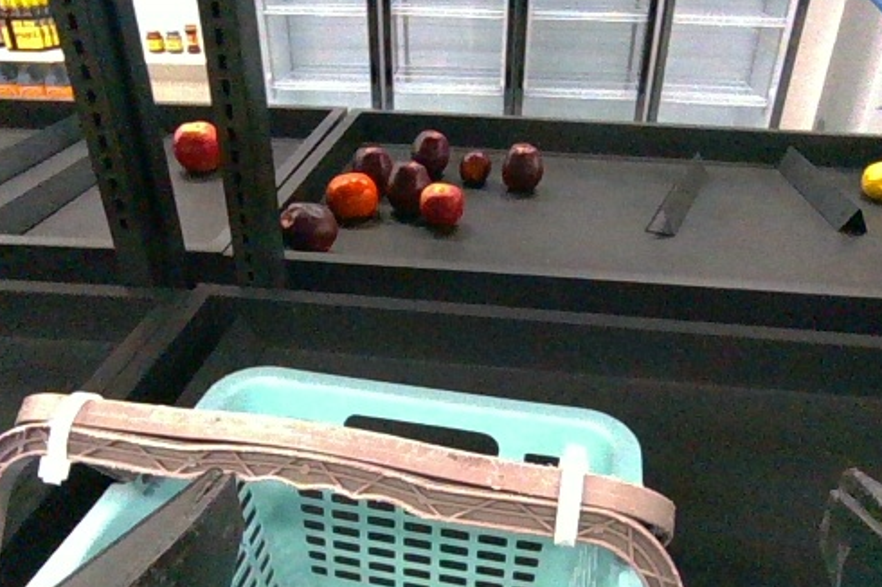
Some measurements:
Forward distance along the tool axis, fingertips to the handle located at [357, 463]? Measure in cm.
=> 13 cm
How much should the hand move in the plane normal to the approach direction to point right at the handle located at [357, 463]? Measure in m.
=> Left by 0.05 m, then down by 0.10 m
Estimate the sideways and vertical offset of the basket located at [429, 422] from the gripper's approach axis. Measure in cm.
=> Left by 3 cm, then down by 22 cm
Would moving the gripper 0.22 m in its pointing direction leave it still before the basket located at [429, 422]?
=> Yep
